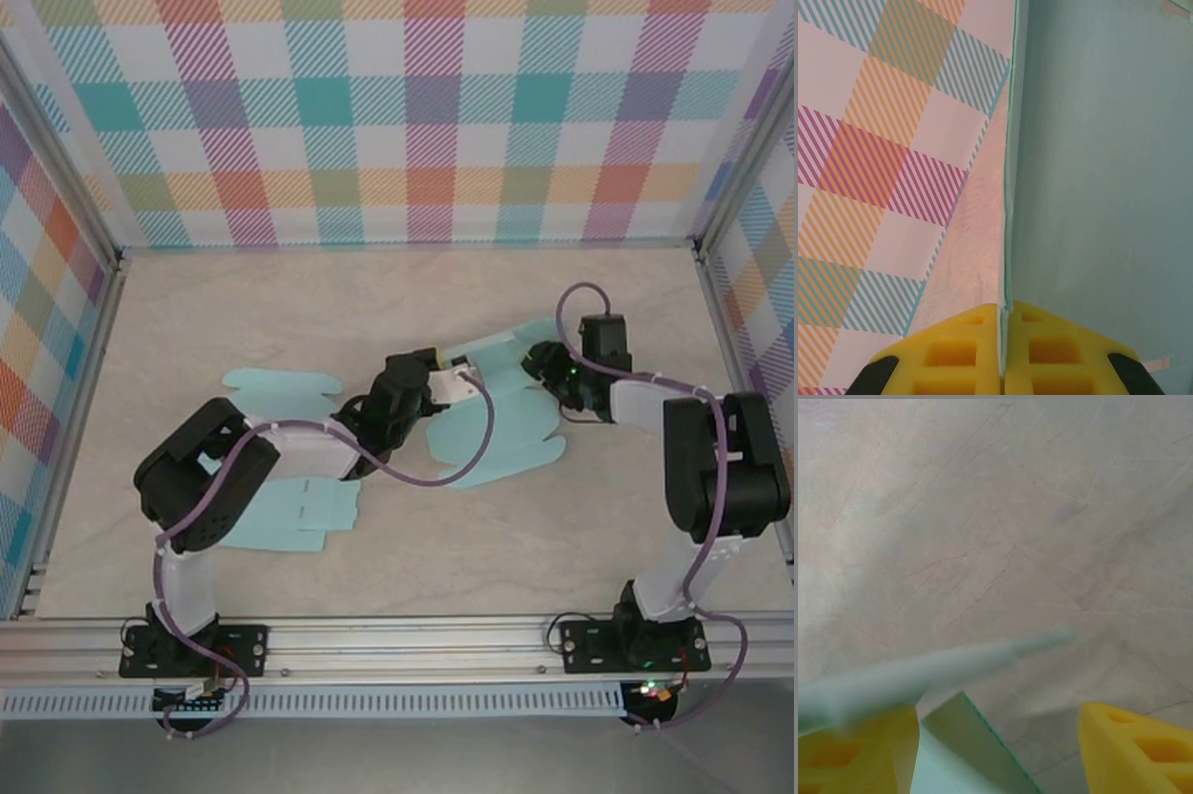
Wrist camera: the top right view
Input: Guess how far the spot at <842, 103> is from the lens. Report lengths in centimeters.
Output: 39.0 centimeters
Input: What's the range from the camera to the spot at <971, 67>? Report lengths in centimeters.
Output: 44.8 centimeters
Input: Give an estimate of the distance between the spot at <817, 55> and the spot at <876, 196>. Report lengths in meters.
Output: 0.177 meters
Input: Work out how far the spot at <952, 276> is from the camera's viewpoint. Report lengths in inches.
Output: 15.1 inches
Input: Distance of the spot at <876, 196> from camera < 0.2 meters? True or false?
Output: False
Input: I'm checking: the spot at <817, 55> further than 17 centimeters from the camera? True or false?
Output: True
